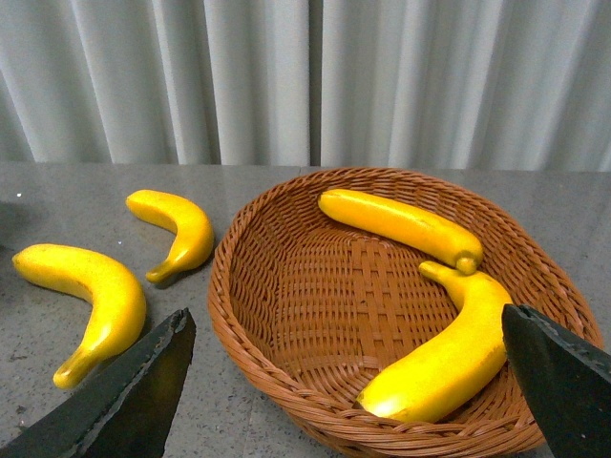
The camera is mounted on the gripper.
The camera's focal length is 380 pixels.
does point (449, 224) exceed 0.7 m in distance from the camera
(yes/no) No
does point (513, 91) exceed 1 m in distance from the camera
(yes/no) No
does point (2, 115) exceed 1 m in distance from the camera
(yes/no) No
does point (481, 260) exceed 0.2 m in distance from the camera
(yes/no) Yes
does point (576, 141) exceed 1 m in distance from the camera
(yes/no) No
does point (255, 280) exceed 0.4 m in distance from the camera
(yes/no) No
